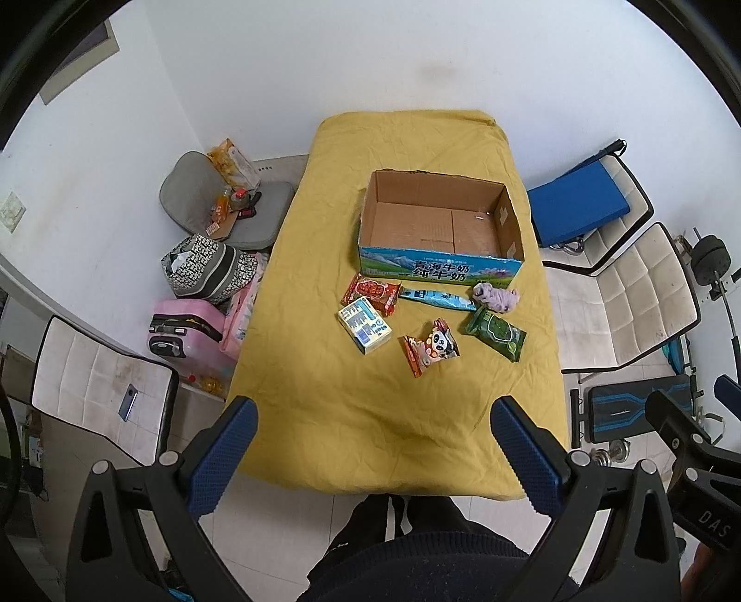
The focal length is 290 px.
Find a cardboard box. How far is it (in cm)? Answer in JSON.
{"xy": [428, 226], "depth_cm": 65.8}
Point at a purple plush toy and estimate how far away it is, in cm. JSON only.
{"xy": [500, 299], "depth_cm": 53.4}
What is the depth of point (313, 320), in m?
0.56
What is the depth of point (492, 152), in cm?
78.1
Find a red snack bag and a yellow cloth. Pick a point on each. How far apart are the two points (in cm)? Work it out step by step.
Red snack bag: at (382, 295), depth: about 56.8 cm
Yellow cloth: at (348, 421), depth: about 47.7 cm
Offset in the image plane: about 23.4 cm
Depth offset = 56.8 - 47.7 = 9.1 cm
Distance = sqrt(offset in the image plane^2 + depth offset^2) = sqrt(23.4^2 + 9.1^2) = 25.1 cm
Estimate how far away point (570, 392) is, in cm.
103.1
